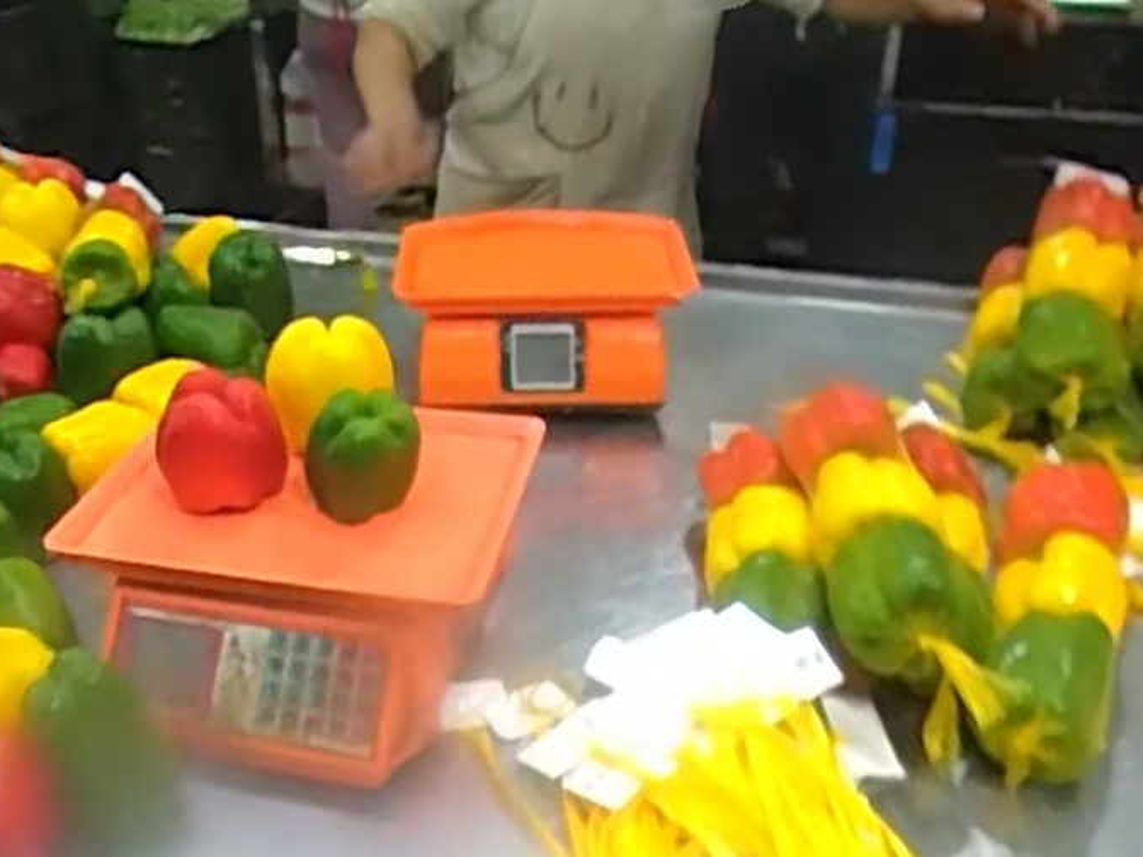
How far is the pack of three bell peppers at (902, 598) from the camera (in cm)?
84.0
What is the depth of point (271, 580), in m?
0.808
